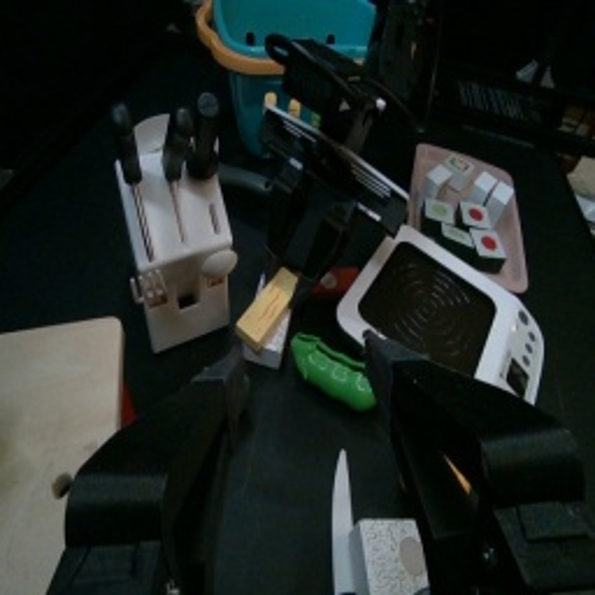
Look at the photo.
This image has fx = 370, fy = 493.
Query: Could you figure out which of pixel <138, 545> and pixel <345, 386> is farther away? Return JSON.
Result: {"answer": "pixel <345, 386>"}
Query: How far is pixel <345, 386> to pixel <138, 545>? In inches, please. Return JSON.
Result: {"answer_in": 9.2}
